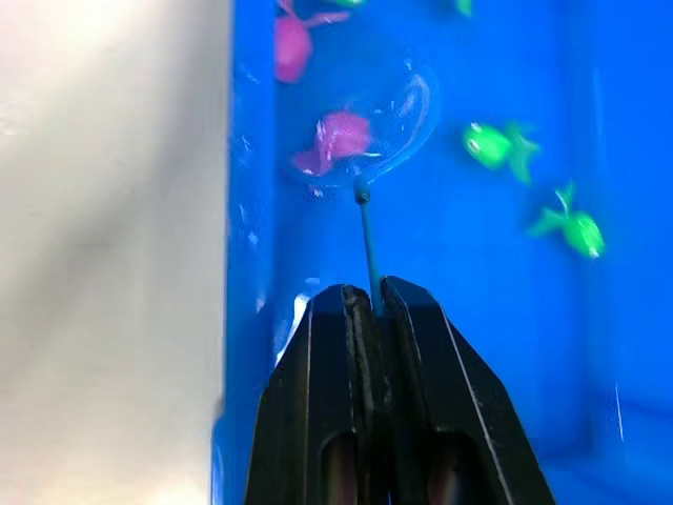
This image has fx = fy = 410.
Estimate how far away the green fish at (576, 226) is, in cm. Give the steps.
Physical span: about 2.6 cm
Edges: (555, 211), (605, 247)
Span in pixels = sqrt((605 - 555)^2 + (247 - 211)^2) = 62 px
Depth = focal length * physical span / span in pixels = 410 * 2.6 / 62 = 17.2 cm
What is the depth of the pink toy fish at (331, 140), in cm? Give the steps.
Physical span: about 3.5 cm
Edges: (292, 162), (368, 121)
Span in pixels = sqrt((368 - 292)^2 + (162 - 121)^2) = 86 px
Depth = focal length * physical span / span in pixels = 410 * 3.5 / 86 = 16.7 cm
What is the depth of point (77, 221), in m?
0.153
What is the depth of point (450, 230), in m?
0.174
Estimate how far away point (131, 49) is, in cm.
16.4
